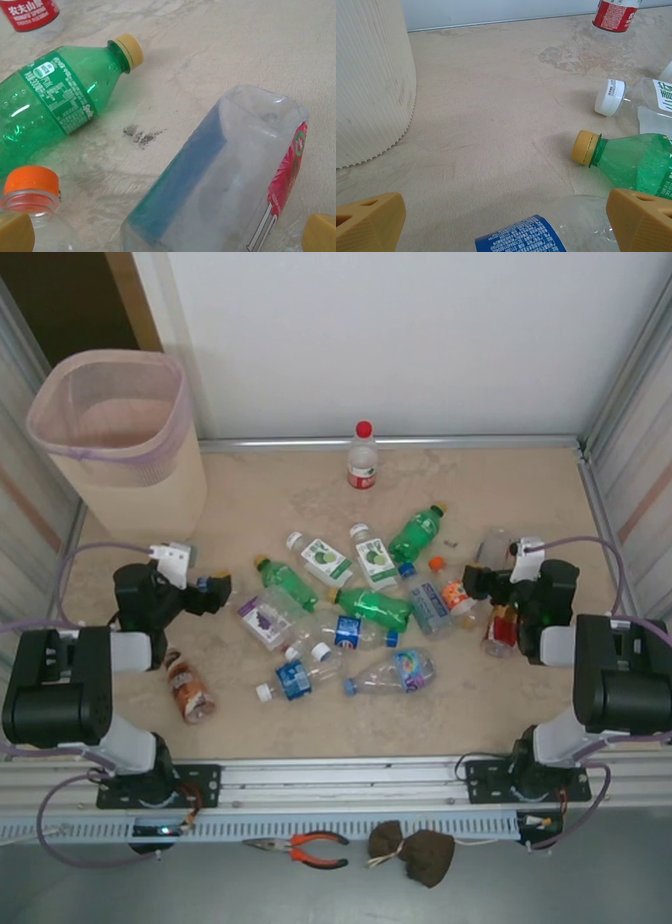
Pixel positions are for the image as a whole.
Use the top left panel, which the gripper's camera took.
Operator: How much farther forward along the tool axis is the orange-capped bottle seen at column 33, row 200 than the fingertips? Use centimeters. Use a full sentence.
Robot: For the fingertips to be even with the orange-capped bottle seen at column 33, row 200, the arm must advance 4.7cm.
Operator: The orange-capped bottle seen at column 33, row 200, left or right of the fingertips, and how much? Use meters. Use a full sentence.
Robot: The lateral move that lines the hand up with the orange-capped bottle seen at column 33, row 200 is 0.075m to the left.
